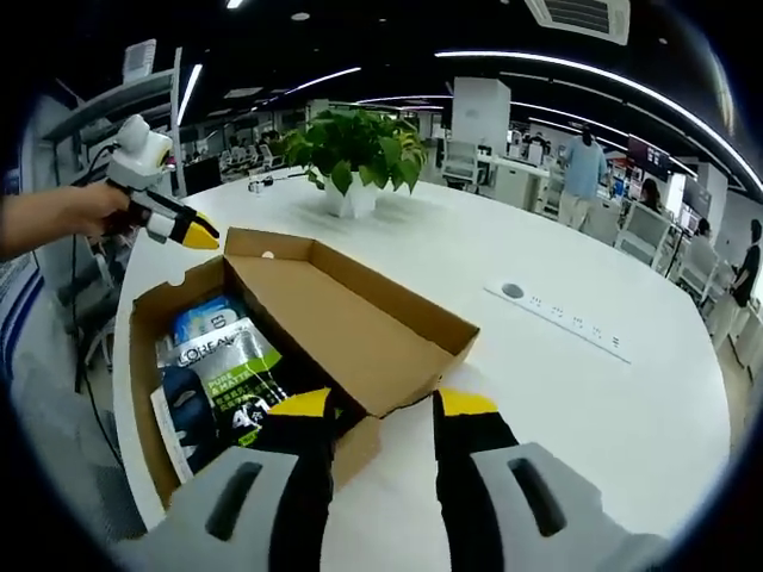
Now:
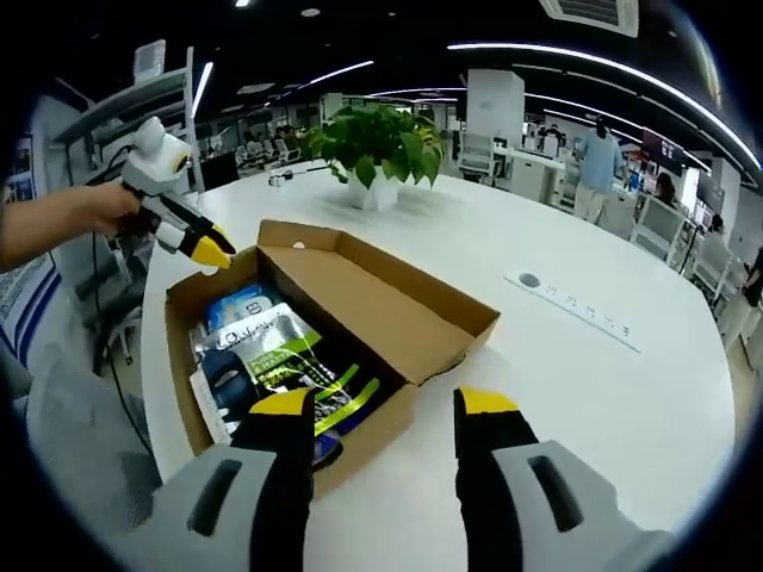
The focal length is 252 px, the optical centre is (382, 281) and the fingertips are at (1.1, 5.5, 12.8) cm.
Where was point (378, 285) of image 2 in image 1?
[350, 298]
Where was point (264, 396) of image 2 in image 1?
[220, 420]
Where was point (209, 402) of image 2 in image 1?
[167, 423]
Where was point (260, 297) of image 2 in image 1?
[226, 310]
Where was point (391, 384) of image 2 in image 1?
[353, 414]
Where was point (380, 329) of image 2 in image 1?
[344, 350]
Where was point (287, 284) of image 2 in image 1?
[251, 297]
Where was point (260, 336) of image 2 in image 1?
[221, 353]
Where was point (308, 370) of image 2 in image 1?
[266, 393]
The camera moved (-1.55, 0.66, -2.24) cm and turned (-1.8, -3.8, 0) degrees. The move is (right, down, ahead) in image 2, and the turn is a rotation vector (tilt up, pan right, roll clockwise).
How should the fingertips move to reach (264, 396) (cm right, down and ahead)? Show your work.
Same point in image 1: (220, 420)
Lens distortion: too large to triangulate
Depth by eye ≈ 16.6 cm
Right of the camera ≈ -9.2 cm
Down from the camera ≈ 8.9 cm
Offset = (right, down, depth) - fingertips = (-9.2, 8.9, 16.6) - (1.1, 5.5, 12.8) = (-10.3, 3.4, 3.8) cm
If I closed now, would that point be between the fingertips? no
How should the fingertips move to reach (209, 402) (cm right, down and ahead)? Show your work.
Same point in image 1: (167, 423)
Lens distortion: too large to triangulate
Depth by eye ≈ 15.6 cm
Right of the camera ≈ -14.6 cm
Down from the camera ≈ 10.1 cm
Offset = (right, down, depth) - fingertips = (-14.6, 10.1, 15.6) - (1.1, 5.5, 12.8) = (-15.7, 4.6, 2.8) cm
If I closed now, would that point be between the fingertips? no
